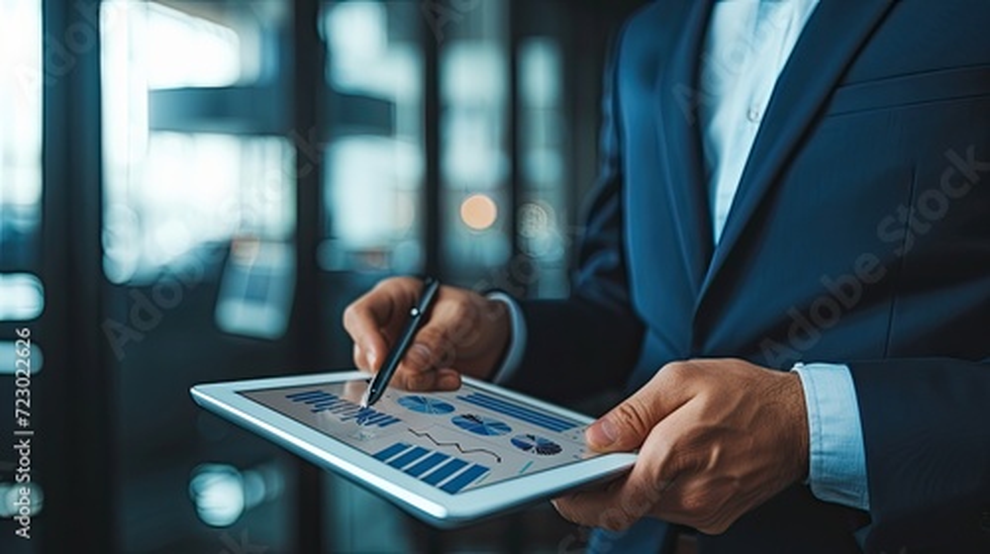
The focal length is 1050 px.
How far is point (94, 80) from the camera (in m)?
1.163
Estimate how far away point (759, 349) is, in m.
0.794
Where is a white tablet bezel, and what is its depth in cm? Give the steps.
Position in the image: (393, 475)
Opposite edges: (195, 396), (622, 471)
Span in pixels = √((622 - 195)² + (471 - 396)²) = 434 px
Actual span ≈ 24.9 cm
Depth = focal length × actual span / span in pixels = 1050 × 24.9 / 434 = 60.2 cm
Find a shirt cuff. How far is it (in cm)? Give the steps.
Position in the image: (834, 436)
Opposite edges: (822, 365), (846, 505)
Span in pixels = √((846 - 822)² + (505 - 365)²) = 142 px
Actual span ≈ 9.0 cm
Depth = focal length × actual span / span in pixels = 1050 × 9.0 / 142 = 66.5 cm
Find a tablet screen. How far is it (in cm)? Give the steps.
Position in the image: (438, 432)
Opposite edges: (240, 392), (589, 456)
Span in pixels = √((589 - 240)² + (456 - 392)²) = 355 px
Actual span ≈ 23.5 cm
Depth = focal length × actual span / span in pixels = 1050 × 23.5 / 355 = 69.5 cm
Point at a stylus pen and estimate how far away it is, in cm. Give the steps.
Position in the image: (400, 345)
Opposite edges: (365, 406), (436, 279)
Span in pixels = √((436 - 365)² + (406 - 279)²) = 145 px
Actual span ≈ 10.6 cm
Depth = focal length × actual span / span in pixels = 1050 × 10.6 / 145 = 76.8 cm
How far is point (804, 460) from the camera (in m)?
0.673
